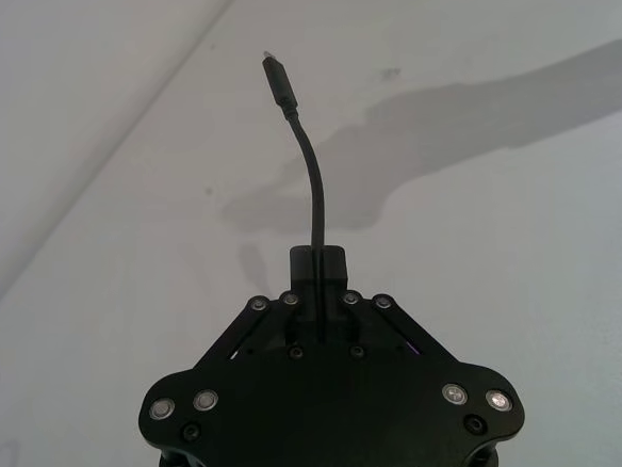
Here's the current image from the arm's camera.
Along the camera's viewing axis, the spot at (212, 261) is 0.356 metres out.
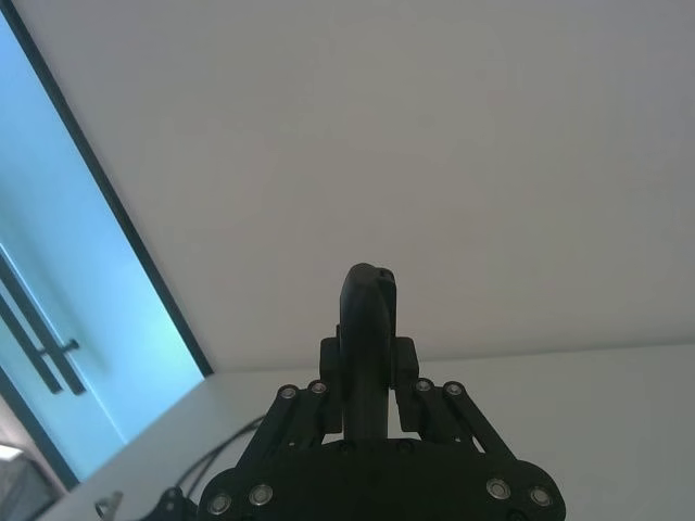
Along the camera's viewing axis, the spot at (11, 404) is 2.092 metres out.
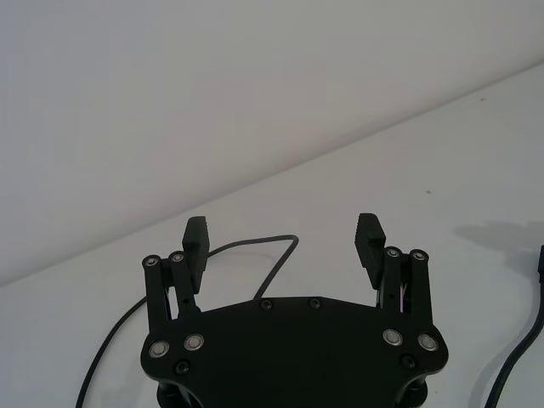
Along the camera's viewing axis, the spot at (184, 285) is 0.147 metres out.
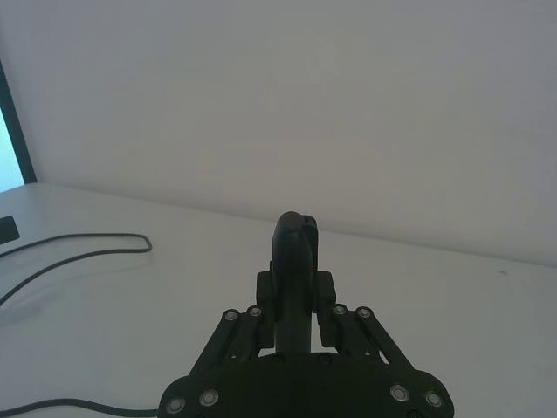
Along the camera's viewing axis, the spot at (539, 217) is 0.502 metres out.
